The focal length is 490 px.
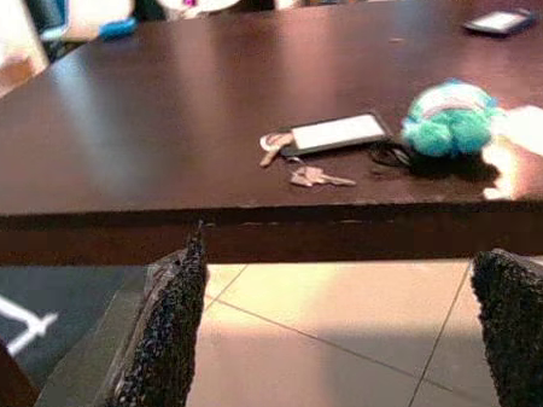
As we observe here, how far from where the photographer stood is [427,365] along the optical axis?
107.0cm

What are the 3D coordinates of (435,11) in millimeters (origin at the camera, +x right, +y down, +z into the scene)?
(290, -340, 851)

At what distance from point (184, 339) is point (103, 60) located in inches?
35.38

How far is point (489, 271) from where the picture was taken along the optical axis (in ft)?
0.337

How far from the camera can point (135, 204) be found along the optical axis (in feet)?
1.346

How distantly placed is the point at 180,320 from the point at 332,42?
2.490ft

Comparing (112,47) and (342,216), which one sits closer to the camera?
(342,216)

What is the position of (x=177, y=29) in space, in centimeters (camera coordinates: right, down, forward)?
(-19.2, -36.0, 102.6)

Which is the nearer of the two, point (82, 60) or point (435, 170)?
point (435, 170)

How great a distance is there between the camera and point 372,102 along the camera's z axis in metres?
0.515

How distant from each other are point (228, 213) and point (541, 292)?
313 millimetres

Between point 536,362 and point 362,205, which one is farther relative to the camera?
point 362,205

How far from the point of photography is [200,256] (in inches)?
4.16

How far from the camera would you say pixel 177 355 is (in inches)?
3.58

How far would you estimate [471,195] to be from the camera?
34.3cm

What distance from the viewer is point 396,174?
38.5 cm

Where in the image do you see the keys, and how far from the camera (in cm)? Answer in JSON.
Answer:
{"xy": [317, 178], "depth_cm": 40.1}

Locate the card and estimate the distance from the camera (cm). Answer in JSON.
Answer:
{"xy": [334, 133], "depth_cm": 45.7}
